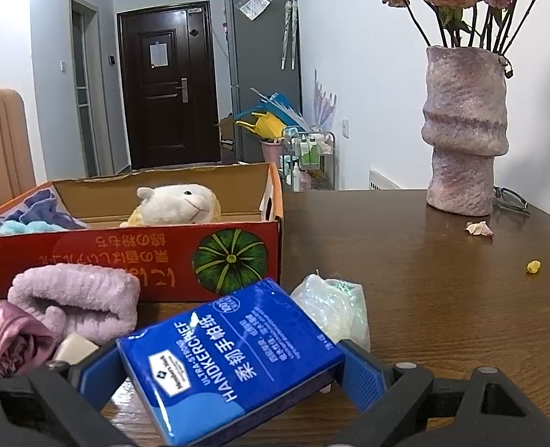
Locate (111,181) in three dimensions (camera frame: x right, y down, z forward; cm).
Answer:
(-22.5, -6.1, 48.6)

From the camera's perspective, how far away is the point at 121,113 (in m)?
4.285

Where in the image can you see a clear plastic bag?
(332, 303)

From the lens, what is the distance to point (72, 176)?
290.9 centimetres

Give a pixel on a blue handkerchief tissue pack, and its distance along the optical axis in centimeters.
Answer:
(231, 359), 11.7 centimeters

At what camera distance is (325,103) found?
2.148 meters

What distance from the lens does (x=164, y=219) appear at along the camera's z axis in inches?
11.91

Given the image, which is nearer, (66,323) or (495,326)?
(66,323)

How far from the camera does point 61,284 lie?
9.19 inches

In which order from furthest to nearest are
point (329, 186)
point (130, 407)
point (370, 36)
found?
1. point (329, 186)
2. point (370, 36)
3. point (130, 407)

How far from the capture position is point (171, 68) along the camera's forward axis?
4.217 meters

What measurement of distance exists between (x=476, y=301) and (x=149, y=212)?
0.295 metres

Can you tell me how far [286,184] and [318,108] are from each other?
0.569m

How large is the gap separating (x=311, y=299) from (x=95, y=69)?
406.6cm

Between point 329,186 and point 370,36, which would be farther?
point 329,186

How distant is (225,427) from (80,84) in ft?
12.801

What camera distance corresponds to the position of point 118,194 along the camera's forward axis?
0.492 metres

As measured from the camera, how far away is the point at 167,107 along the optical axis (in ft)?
14.347

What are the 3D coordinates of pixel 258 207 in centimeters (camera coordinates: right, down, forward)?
(-2.2, -2.1, 50.1)
